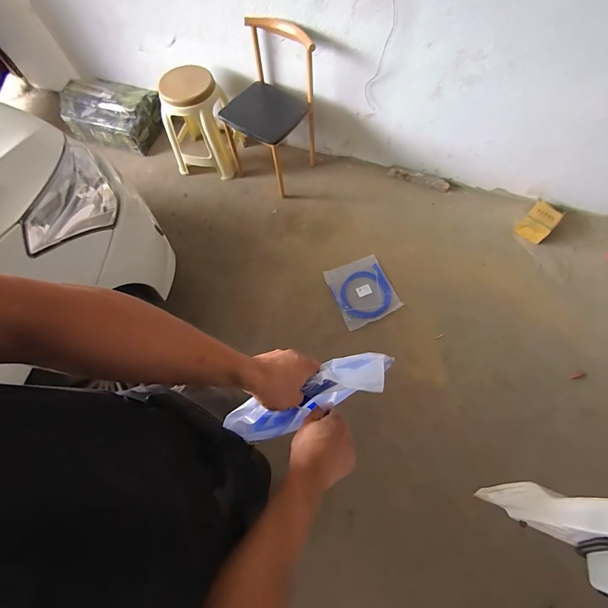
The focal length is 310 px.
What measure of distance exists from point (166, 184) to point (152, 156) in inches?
9.45

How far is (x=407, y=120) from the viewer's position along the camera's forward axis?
1534mm

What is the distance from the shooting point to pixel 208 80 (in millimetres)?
1468

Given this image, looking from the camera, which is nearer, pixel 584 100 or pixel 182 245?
pixel 584 100

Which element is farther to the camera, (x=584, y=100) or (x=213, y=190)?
(x=213, y=190)

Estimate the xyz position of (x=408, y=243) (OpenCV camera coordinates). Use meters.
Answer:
(0.540, -0.311, 1.602)

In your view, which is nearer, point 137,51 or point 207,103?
point 207,103

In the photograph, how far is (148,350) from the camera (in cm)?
30.5

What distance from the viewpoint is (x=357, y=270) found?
156.8 centimetres

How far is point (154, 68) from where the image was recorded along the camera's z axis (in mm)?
1797

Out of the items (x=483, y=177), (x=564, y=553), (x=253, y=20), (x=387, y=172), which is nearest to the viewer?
(x=564, y=553)

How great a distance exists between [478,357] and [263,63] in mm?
1739

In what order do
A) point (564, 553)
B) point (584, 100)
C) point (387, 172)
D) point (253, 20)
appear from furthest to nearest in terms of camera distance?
point (387, 172), point (253, 20), point (584, 100), point (564, 553)

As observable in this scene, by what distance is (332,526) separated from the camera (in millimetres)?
1150

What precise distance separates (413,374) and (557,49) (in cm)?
132.9

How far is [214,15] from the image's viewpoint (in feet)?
4.767

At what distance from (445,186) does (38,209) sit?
5.862 ft

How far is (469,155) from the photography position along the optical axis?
1559 mm

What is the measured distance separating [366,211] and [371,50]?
2.261 ft

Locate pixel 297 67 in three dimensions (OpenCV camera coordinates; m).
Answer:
(-0.031, -1.131, 1.480)

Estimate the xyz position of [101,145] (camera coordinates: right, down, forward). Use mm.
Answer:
(-1277, -1000, 1956)

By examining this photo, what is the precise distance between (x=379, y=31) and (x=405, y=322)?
123.0 cm

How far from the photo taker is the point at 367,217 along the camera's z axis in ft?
5.495
